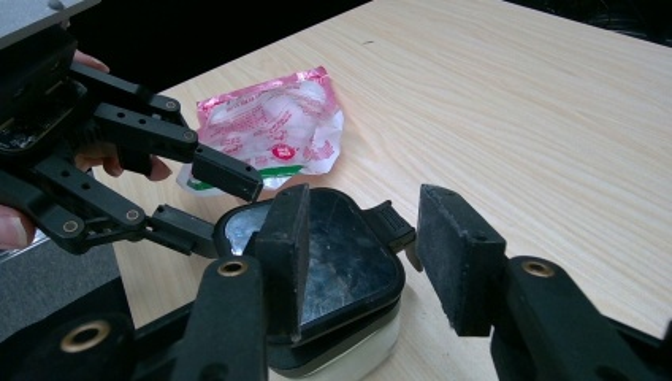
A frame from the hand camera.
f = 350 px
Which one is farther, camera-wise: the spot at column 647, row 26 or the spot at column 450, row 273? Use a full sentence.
Depth comparison of the spot at column 647, row 26 and the spot at column 450, row 273: the farther is the spot at column 647, row 26.
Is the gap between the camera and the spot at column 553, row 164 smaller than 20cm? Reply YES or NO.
NO
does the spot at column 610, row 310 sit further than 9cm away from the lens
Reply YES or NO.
YES
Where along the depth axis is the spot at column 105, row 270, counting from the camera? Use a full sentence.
From the look of it, the spot at column 105, row 270 is 105.1cm from the camera.
